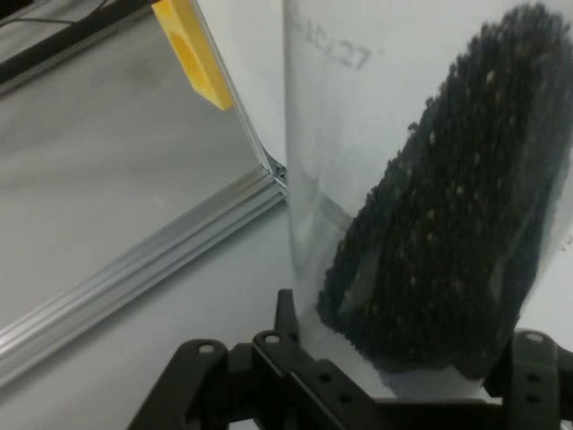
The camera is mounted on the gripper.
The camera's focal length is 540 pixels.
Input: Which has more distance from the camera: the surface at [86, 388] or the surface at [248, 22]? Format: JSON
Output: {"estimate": "surface at [86, 388]"}
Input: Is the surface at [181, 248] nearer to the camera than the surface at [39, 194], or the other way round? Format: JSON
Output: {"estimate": "surface at [181, 248]"}
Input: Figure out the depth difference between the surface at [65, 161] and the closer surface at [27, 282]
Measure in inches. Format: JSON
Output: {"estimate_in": 11.4}
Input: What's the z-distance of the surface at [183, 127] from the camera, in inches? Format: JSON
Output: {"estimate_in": 50.9}
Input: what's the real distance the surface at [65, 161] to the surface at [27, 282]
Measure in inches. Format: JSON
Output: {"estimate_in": 15.5}
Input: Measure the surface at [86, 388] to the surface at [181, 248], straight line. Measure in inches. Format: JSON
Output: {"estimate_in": 10.1}
